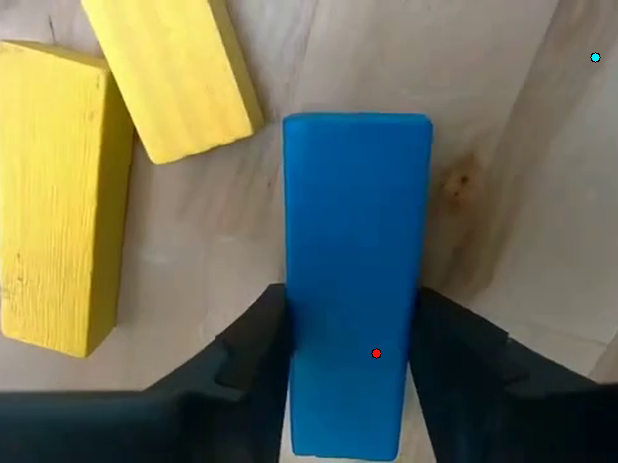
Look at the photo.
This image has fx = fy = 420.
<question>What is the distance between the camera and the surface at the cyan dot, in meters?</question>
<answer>around 0.083m</answer>
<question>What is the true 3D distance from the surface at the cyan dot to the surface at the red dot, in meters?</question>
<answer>around 0.075m</answer>
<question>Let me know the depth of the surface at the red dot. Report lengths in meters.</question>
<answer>around 0.095m</answer>
